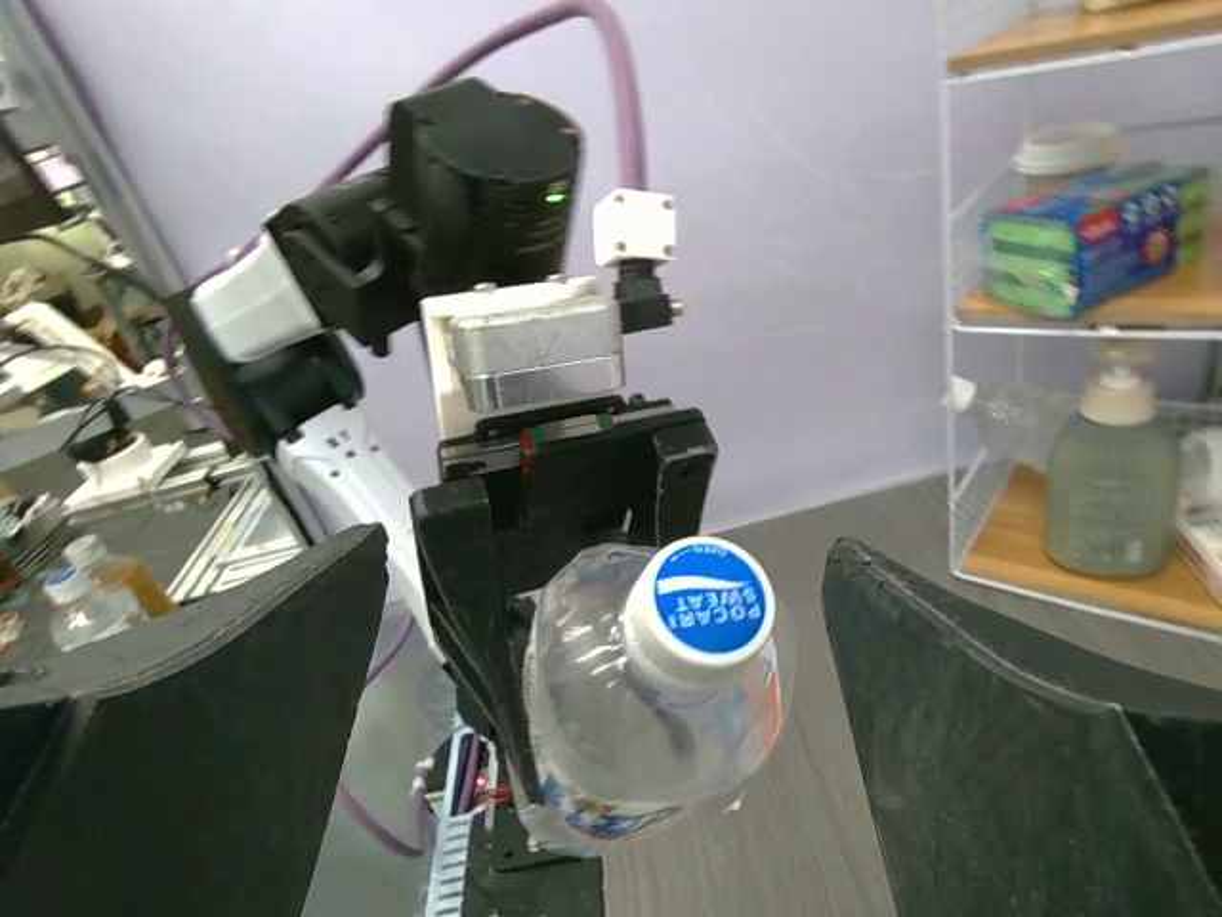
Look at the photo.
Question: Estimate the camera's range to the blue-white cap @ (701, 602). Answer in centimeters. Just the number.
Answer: 15.2

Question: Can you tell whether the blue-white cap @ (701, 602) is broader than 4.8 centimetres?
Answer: No

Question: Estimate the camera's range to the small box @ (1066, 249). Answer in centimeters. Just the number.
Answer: 46.4

